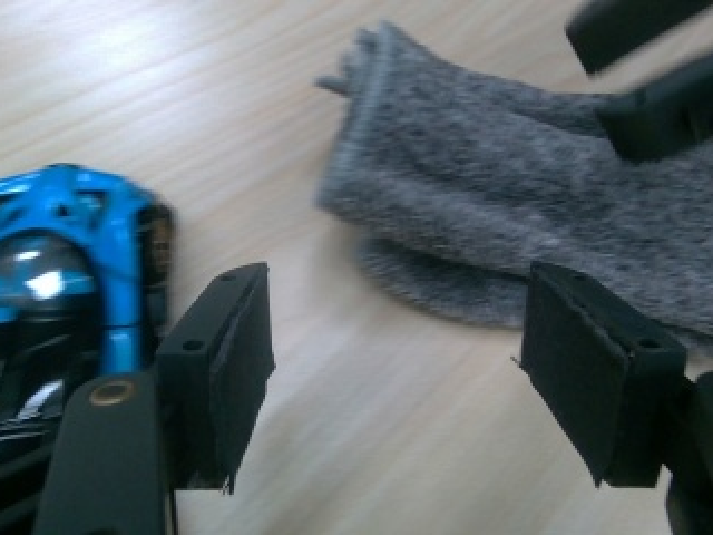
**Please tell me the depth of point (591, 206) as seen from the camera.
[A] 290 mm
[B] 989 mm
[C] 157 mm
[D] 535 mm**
C

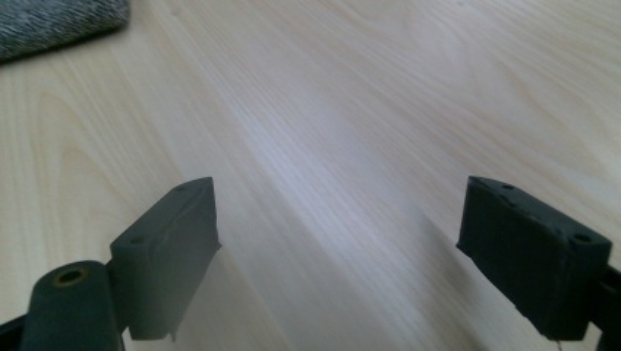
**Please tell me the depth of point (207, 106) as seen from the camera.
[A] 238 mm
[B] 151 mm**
B

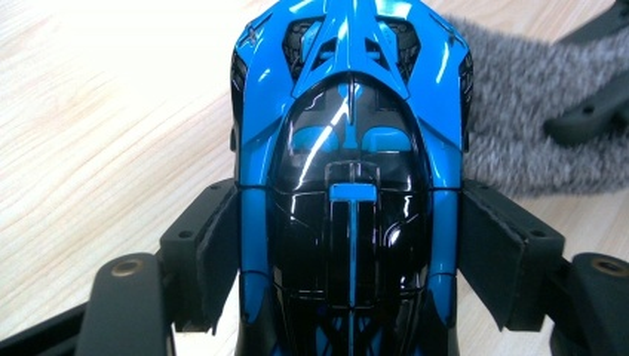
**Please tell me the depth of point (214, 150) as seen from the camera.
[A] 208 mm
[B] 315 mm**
A

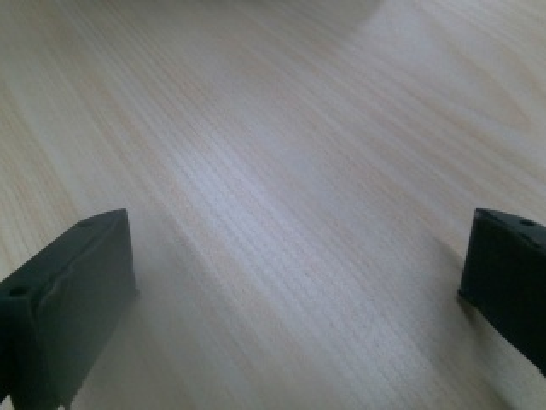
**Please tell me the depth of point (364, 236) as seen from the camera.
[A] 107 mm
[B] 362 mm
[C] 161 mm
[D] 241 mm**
A

